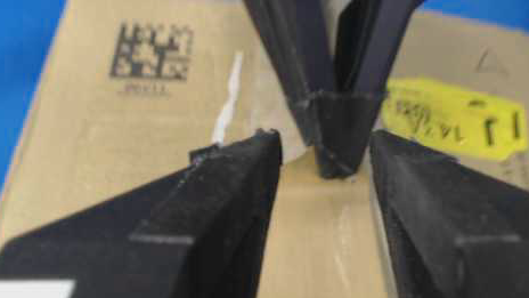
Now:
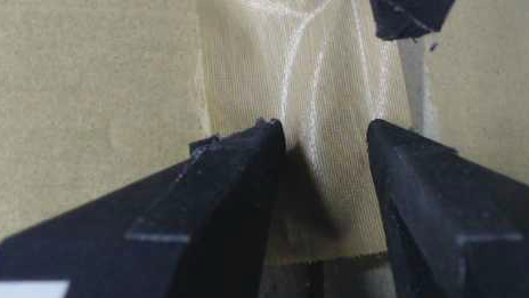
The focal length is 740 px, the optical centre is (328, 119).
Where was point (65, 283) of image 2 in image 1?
on the gripper
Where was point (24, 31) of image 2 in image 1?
[106, 183]
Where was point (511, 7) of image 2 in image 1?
hidden
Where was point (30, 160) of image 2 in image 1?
hidden
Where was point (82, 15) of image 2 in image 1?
[148, 174]
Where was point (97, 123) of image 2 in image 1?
hidden
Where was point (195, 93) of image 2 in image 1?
hidden
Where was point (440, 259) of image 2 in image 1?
on the gripper
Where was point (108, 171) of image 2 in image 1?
hidden
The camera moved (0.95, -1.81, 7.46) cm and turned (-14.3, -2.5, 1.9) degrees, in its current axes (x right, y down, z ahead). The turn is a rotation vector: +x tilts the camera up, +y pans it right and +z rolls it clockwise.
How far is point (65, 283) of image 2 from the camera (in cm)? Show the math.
In image 1: it moves with the camera, so can't triangulate
Depth ~ 8.6 cm
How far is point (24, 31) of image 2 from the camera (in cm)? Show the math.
In image 1: (106, 183)
Lens distortion: small
Corrected for the turn = (106, 183) rotated by (14.3, 2.5, -1.9) degrees = (138, 4)
Parallax in x = 138 - 24 = 114 px
Pixels from centre = 138 - 328 = -190 px
Depth = (focal length * move right - pixels from centre * move ahead) / parallax = (740 * 0.95 - (-190) * 7.46) / 114 = (703 - (-1417.4)) / 114 = 2120.4 / 114 = 18.6 cm
